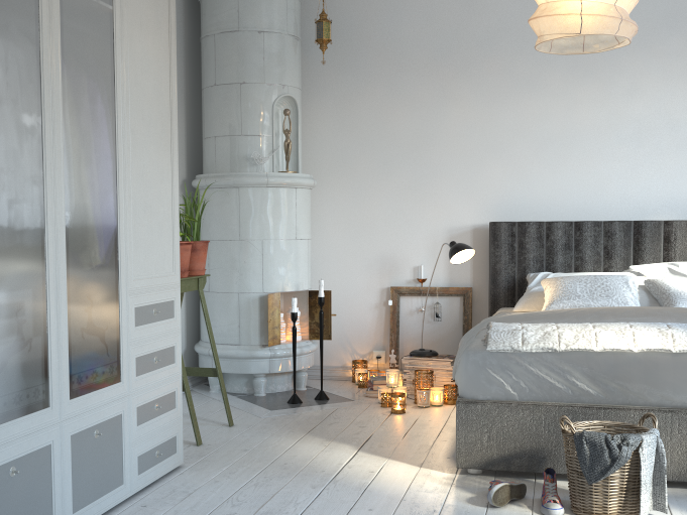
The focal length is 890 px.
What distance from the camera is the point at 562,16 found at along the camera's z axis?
2759 mm

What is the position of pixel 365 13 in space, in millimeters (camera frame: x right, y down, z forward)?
(142, -1582, 5871)

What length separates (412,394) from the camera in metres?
5.42

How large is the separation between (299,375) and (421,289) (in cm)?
98

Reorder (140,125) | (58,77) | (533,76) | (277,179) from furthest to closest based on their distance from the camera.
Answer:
(533,76), (277,179), (140,125), (58,77)

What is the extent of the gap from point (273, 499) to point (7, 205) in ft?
4.76

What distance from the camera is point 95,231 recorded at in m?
3.52

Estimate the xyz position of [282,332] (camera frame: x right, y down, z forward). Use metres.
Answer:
(-0.37, 0.46, 5.45)

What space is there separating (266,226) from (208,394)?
1087 millimetres

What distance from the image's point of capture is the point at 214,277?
5387 mm

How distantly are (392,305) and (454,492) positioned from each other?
251cm

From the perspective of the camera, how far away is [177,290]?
146 inches

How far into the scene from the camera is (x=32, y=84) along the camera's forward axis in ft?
11.6

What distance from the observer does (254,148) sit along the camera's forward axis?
534cm

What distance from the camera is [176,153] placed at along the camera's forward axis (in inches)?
146

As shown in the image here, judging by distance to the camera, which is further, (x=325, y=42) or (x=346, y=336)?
(x=346, y=336)

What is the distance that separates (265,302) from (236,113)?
114cm

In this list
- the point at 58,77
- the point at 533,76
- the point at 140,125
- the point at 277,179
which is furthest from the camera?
the point at 533,76

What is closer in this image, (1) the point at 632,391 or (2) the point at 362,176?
(1) the point at 632,391

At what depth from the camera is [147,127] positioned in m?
3.46

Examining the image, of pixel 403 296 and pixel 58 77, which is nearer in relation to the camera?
pixel 58 77

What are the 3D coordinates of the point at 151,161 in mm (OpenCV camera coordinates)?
(-751, -375, 3497)

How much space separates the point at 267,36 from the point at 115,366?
2.57 meters
